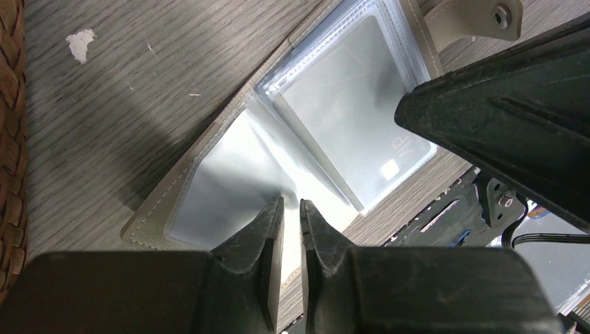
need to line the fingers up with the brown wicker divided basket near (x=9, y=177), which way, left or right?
Left.
